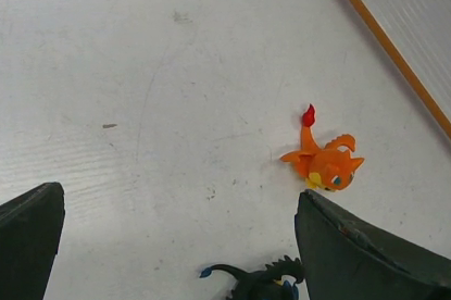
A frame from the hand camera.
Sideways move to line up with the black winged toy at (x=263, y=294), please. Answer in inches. 2.5 in to the right
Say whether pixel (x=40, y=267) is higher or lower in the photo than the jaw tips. lower
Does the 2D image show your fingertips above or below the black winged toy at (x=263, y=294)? above
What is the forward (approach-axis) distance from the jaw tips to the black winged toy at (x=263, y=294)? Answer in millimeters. 47 mm
